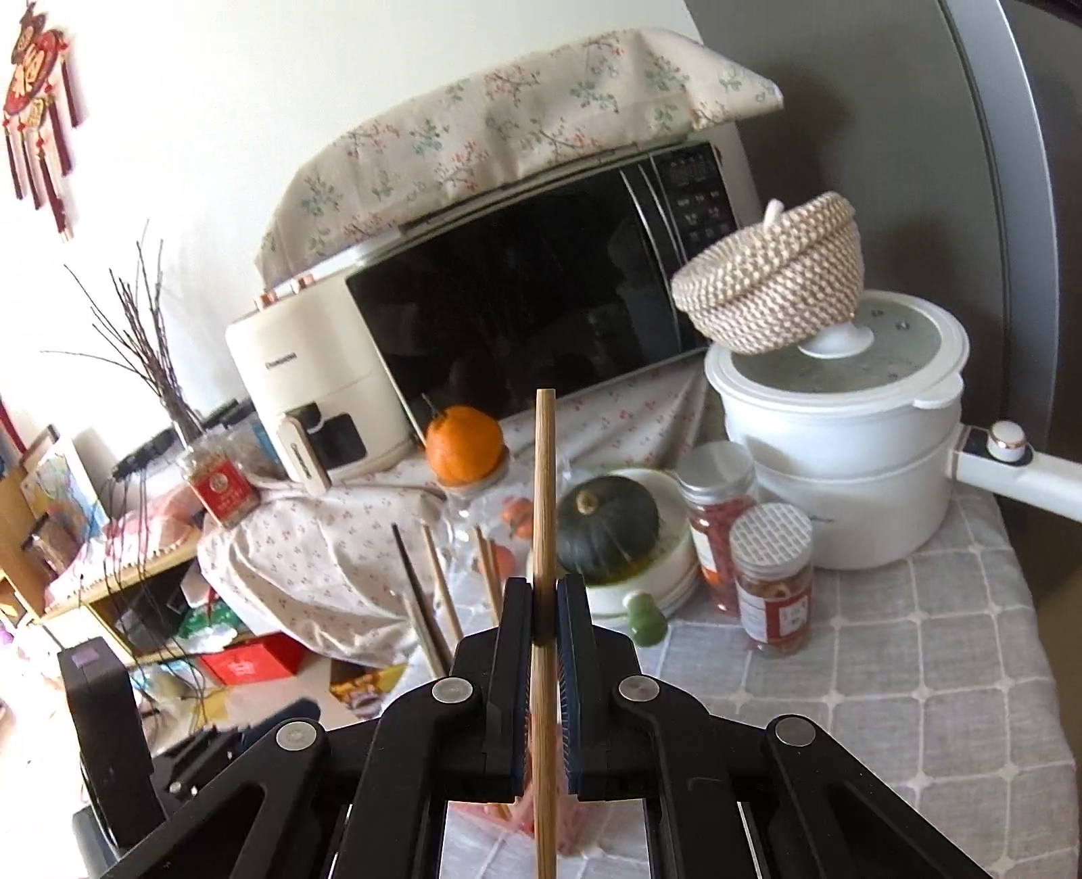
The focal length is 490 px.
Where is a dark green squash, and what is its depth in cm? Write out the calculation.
Location: (606, 523)
Opposite edges: (607, 476), (607, 582)
Size in the image = 582 - 476 = 106 px
True size ≈ 9.5 cm
Depth = focal length × true size / size in the image = 490 × 9.5 / 106 = 43.9 cm
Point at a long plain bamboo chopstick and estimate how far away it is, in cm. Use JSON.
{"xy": [546, 761], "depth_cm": 10.4}
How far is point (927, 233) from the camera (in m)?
0.374
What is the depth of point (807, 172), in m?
0.538
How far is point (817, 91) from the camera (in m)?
0.426
